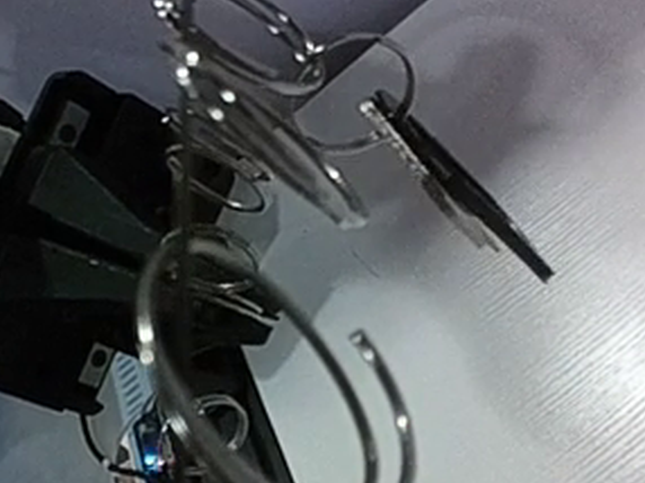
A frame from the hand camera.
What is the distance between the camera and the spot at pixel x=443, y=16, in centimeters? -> I'd estimate 69.4 centimeters.
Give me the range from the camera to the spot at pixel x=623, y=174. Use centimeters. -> Approximately 50.2 centimeters.
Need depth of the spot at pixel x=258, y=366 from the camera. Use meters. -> I'd estimate 0.590 meters.
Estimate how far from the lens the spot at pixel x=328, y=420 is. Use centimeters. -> Estimated at 52.8 centimeters.
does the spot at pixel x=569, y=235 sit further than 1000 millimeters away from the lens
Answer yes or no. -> No.
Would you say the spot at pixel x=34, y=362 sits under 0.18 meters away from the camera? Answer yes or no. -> No.
